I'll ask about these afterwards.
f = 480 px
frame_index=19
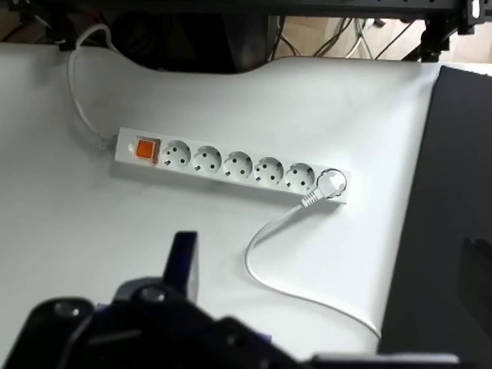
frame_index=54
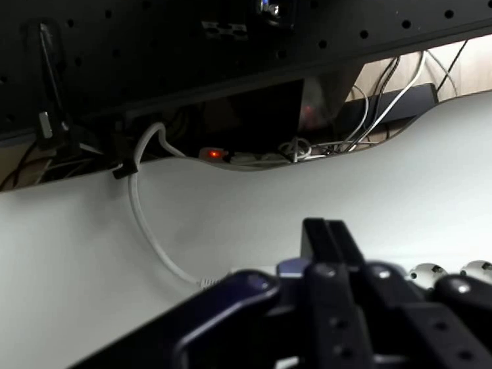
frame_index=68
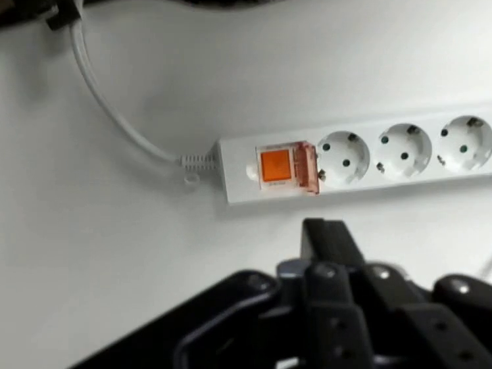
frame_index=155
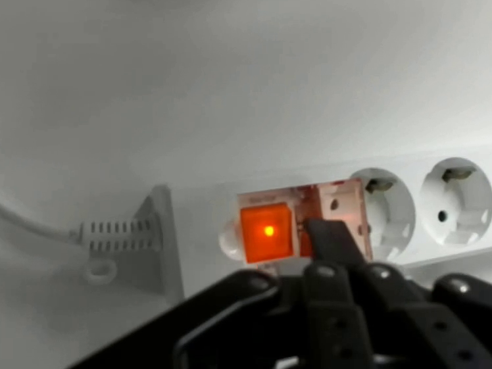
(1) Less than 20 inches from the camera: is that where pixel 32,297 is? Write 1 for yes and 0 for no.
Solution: 1
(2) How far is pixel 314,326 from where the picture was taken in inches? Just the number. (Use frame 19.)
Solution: 26.9
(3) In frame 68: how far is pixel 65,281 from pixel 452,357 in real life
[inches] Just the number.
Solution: 14.5
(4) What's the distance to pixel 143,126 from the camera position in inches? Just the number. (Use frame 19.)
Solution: 27.0
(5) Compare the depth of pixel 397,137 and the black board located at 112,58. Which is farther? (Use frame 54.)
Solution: pixel 397,137
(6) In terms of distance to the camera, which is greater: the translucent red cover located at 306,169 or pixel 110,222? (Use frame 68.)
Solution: pixel 110,222
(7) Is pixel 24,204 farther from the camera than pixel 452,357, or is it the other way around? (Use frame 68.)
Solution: pixel 24,204
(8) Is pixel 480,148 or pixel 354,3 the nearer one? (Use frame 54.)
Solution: pixel 354,3
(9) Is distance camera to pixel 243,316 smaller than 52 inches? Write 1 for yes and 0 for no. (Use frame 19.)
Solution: 1
